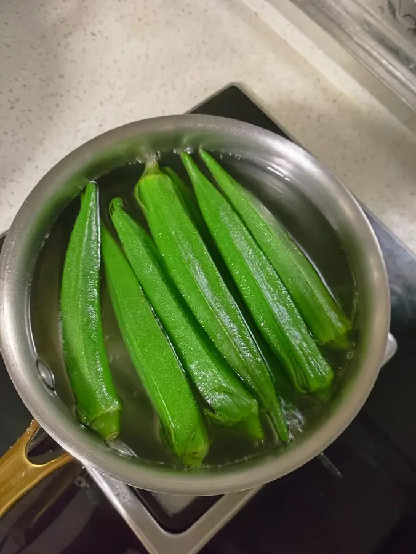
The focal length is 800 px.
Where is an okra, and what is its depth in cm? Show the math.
Location: (206, 287)
Endpoints: (144, 172), (287, 437)
Size in pixels = sqrt((287 - 144)^2 + (437 - 172)^2) = 301 px
True size: about 13.0 cm
Distance from the camera = focal length * true size / size in pixels = 800 * 13.0 / 301 = 34.6 cm
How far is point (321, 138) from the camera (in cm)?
40.8
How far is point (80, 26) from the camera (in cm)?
42.9
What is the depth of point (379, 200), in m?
0.396
